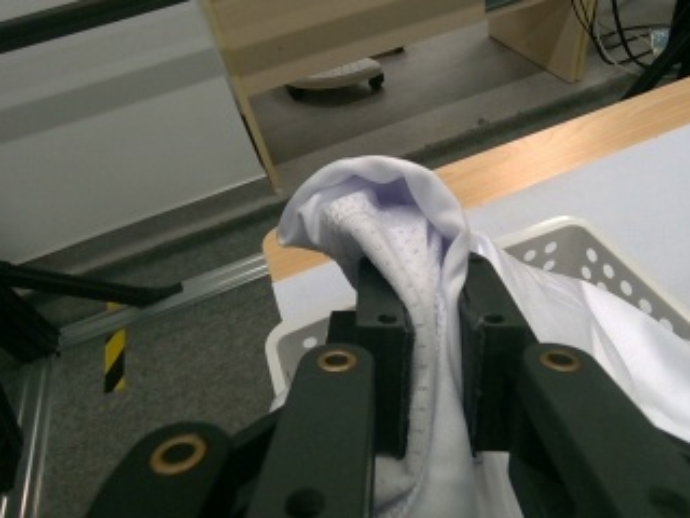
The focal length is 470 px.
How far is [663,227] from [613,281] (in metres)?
0.151

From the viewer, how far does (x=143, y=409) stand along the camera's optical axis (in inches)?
42.15

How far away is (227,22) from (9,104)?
1.797 ft

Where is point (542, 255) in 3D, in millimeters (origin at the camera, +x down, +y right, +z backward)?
(-2, 127, -293)

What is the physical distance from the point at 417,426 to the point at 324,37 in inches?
54.97

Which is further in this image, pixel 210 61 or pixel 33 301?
pixel 33 301

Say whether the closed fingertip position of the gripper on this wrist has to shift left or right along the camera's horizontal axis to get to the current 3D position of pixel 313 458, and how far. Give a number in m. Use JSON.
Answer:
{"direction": "left", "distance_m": 0.020}

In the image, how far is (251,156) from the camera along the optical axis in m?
1.443

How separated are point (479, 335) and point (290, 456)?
0.128 ft

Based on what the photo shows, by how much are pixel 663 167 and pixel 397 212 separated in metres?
0.423

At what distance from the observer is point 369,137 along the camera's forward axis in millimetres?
1666

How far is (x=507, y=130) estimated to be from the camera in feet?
5.042

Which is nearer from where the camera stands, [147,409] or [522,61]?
[147,409]

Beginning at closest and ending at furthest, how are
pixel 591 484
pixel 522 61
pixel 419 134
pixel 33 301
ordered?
pixel 591 484 < pixel 33 301 < pixel 419 134 < pixel 522 61

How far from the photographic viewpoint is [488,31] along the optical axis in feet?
6.786

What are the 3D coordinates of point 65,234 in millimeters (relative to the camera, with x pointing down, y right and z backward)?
(-71, -800, -1390)

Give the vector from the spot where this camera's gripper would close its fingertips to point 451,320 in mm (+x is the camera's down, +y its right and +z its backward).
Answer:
(5, 5, 20)

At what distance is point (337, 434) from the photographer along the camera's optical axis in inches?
2.28

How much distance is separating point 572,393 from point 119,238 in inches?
61.04

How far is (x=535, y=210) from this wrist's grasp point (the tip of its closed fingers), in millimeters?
340

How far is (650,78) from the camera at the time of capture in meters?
1.358

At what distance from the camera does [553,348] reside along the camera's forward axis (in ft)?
0.241

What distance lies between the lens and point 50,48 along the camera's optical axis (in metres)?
1.098

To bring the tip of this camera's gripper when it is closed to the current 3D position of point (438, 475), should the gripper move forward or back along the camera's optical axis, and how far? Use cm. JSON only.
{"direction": "back", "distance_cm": 3.2}

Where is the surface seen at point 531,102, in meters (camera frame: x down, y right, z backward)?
(-0.558, 0.665, -1.624)

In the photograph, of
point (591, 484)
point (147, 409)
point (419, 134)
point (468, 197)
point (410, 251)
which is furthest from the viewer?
point (419, 134)

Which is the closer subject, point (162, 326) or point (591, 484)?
point (591, 484)
